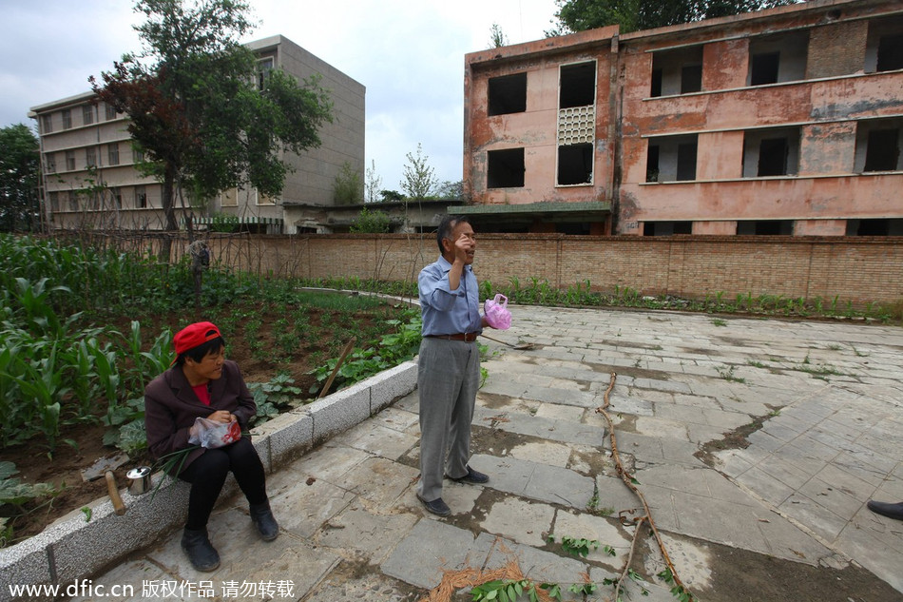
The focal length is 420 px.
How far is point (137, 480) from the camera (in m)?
2.08
